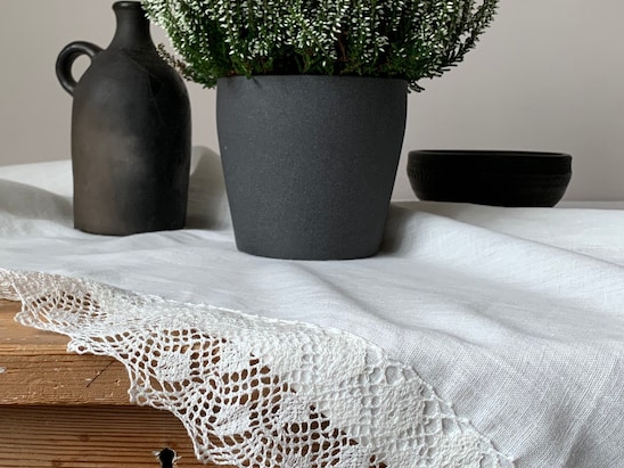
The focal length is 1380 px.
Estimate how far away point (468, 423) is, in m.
0.791
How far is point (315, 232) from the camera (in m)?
1.013
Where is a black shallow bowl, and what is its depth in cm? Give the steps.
Position in the image: (490, 177)
Edge pixels: (408, 173), (569, 179)
Size in pixels = sqrt((569 - 408)^2 + (179 - 173)^2) = 161 px
Real size ≈ 14.7 cm
Depth = focal length * real size / size in pixels = 1380 * 14.7 / 161 = 126.0 cm
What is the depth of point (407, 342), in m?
0.806
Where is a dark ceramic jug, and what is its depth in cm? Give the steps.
Position in the image: (126, 131)
Edge pixels: (117, 1), (133, 231)
Size in pixels = sqrt((133 - 117)^2 + (231 - 1)^2) = 231 px
Real size ≈ 18.8 cm
Depth = focal length * real size / size in pixels = 1380 * 18.8 / 231 = 112.3 cm
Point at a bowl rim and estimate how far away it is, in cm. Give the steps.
Position in the image: (489, 153)
Edge pixels: (408, 152), (571, 156)
Size in pixels = sqrt((571 - 408)^2 + (156 - 152)^2) = 163 px
Real size ≈ 15.0 cm
Depth = focal length * real size / size in pixels = 1380 * 15.0 / 163 = 127.0 cm
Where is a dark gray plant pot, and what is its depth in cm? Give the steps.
Position in the image: (310, 162)
Edge pixels: (294, 257), (326, 78)
Size in pixels = sqrt((326 - 294)^2 + (257 - 78)^2) = 182 px
Real size ≈ 13.3 cm
Depth = focal length * real size / size in pixels = 1380 * 13.3 / 182 = 100.8 cm
